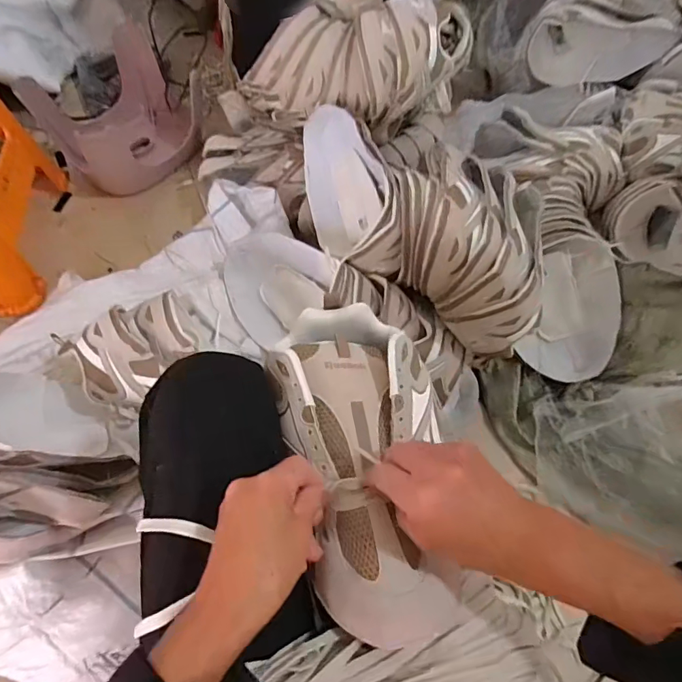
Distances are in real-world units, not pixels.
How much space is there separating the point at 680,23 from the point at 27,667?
142.9 cm

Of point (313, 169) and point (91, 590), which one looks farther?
point (313, 169)

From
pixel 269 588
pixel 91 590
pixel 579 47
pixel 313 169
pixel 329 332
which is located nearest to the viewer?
pixel 269 588

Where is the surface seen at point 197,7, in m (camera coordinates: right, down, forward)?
(-0.365, -0.850, 1.169)

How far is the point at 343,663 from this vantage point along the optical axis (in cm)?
31.0

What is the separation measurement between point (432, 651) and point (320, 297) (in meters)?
0.543

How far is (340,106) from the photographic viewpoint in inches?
28.79

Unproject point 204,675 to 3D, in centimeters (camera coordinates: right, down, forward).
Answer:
(-6.5, 15.9, 21.9)

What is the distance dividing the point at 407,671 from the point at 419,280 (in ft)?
1.614

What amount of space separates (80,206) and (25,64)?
0.432 m

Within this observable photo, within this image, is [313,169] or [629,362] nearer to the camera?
[629,362]

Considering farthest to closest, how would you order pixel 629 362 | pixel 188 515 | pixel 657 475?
pixel 629 362 → pixel 657 475 → pixel 188 515

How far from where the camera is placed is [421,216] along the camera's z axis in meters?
0.639

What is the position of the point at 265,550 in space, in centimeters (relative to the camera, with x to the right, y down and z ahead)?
(-4.2, 11.7, 25.9)

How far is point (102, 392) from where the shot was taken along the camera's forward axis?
0.598 meters

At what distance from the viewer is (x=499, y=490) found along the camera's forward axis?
11.25 inches

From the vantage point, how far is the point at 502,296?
0.619 metres

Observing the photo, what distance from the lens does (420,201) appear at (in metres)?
0.643

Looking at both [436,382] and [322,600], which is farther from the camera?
[436,382]

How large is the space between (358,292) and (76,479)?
444 mm

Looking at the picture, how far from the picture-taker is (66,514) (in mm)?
525

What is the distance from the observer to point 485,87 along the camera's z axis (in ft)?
3.490

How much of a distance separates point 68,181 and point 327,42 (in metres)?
0.636
